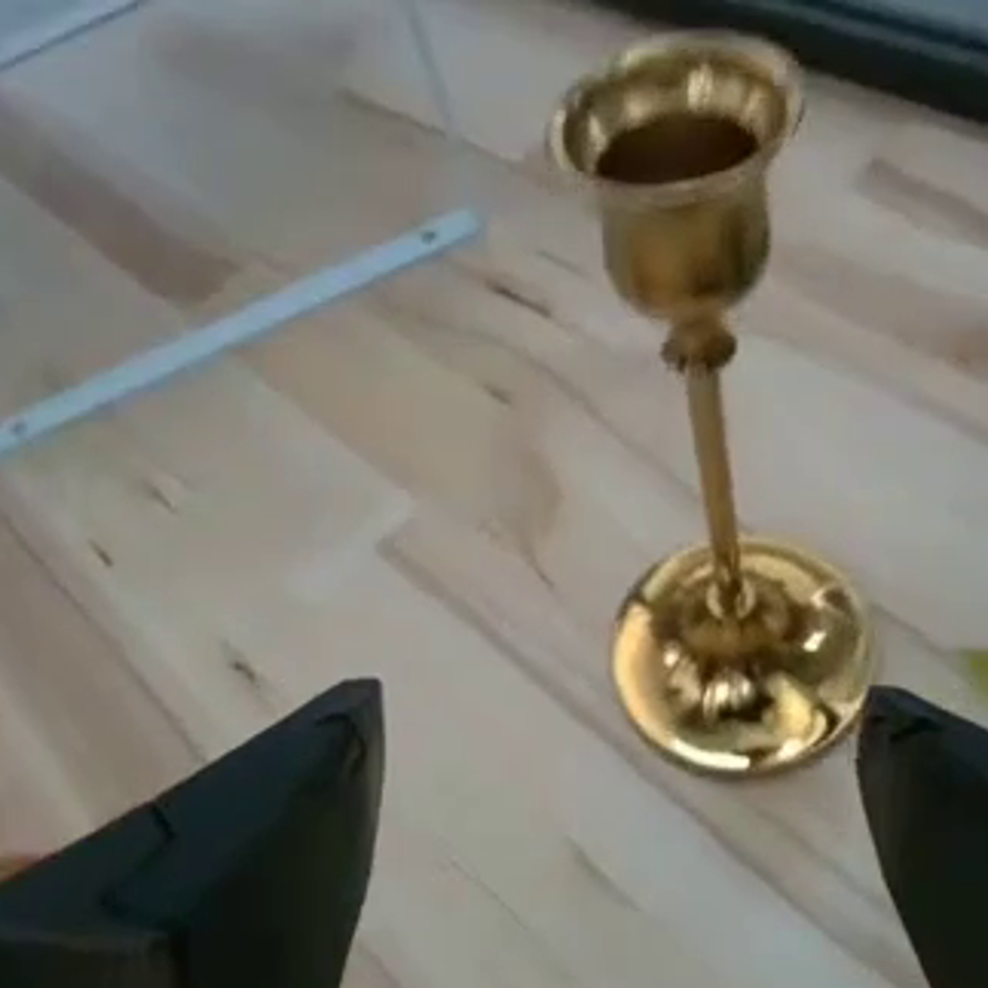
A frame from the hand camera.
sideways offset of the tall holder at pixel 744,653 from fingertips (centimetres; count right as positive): 4
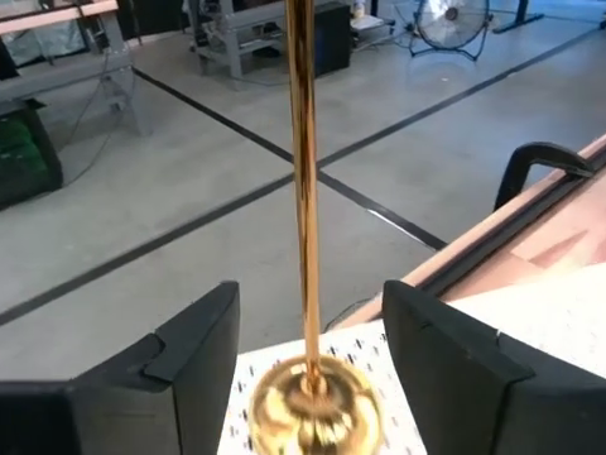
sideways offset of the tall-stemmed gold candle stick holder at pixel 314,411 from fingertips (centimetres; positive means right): 1
